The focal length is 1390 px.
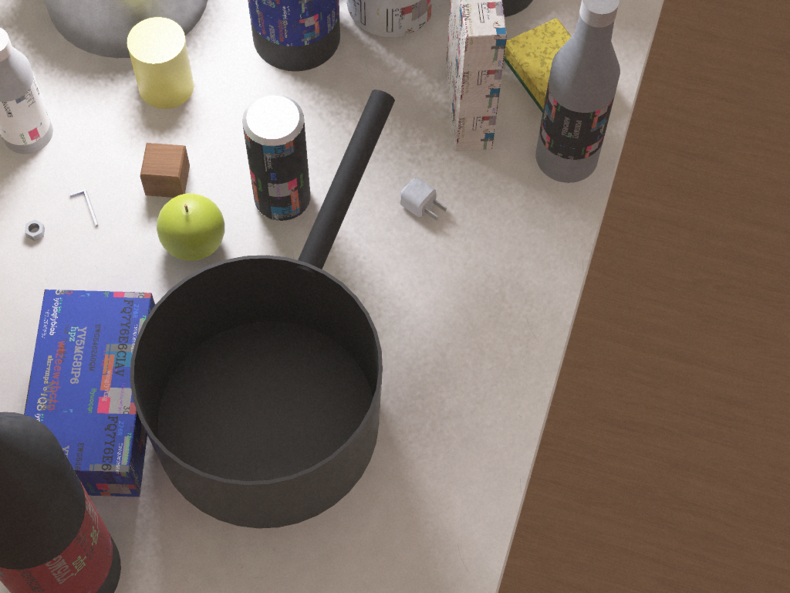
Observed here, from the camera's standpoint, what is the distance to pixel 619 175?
2.429 metres

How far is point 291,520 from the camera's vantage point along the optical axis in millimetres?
1149

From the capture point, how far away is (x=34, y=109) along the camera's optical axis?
128.1 cm

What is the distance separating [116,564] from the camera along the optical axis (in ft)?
3.677

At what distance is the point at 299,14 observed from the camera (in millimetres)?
1298

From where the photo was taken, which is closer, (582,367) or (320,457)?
(320,457)

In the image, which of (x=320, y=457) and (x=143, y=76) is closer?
(x=320, y=457)

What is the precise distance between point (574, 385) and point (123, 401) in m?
1.214

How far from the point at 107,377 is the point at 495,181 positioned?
41.2 cm

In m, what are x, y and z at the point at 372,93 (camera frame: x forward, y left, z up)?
(1.192, 0.020, 0.174)

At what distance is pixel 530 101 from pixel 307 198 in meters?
0.248

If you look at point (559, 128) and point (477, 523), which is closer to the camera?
point (477, 523)

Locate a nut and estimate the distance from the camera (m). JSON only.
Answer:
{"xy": [33, 225], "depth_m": 1.286}

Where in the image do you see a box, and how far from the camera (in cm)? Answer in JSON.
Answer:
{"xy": [475, 70], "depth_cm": 122.0}

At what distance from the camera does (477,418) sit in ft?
3.957

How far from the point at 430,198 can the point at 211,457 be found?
1.025 ft

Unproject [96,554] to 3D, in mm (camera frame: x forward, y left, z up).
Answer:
(1054, 226, -195)

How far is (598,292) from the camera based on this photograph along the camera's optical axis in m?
2.323

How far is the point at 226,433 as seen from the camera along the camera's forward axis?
3.914 ft
